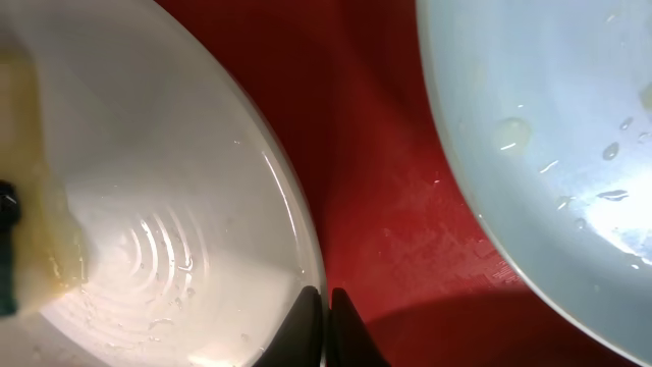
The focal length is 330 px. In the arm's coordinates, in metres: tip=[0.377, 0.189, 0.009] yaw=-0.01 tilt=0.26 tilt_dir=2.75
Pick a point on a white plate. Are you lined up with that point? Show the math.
White plate: pixel (154, 234)
Spot straight below the gripper: (332, 278)
Gap right in the image ≈ -0.063 m
Gap up in the image ≈ 0.009 m
Image right, in the arm's axes = (cos(yaw), sin(yaw)) = (cos(-0.01), sin(-0.01)) = (1.000, -0.010)
Image up, in the arm's axes = (-sin(yaw), cos(yaw)) = (0.010, 1.000)
Move = gap right × image right + gap up × image up = -0.063 × (1.000, -0.010) + 0.009 × (0.010, 1.000) = (-0.063, 0.010) m
Target = tip + move = (0.377, 0.189) + (-0.063, 0.010) = (0.314, 0.199) m
Length of the move = √((-0.063)² + 0.010²) = 0.064 m
Lined up (within 0.02 m)? 0.064 ≥ 0.02, so no
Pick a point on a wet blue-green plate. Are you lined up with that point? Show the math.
Wet blue-green plate: pixel (550, 122)
Spot straight below the gripper: (332, 278)
Gap right in the image ≈ 0.050 m
Gap up in the image ≈ 0.054 m
Image right, in the arm's axes = (cos(yaw), sin(yaw)) = (cos(-0.01), sin(-0.01)) = (1.000, -0.010)
Image up, in the arm's axes = (-sin(yaw), cos(yaw)) = (0.010, 1.000)
Move = gap right × image right + gap up × image up = 0.050 × (1.000, -0.010) + 0.054 × (0.010, 1.000) = (0.051, 0.053) m
Target = tip + move = (0.377, 0.189) + (0.051, 0.053) = (0.428, 0.242) m
Length of the move = √(0.051² + 0.053²) = 0.074 m
Lined up (within 0.02 m)? 0.074 ≥ 0.02, so no
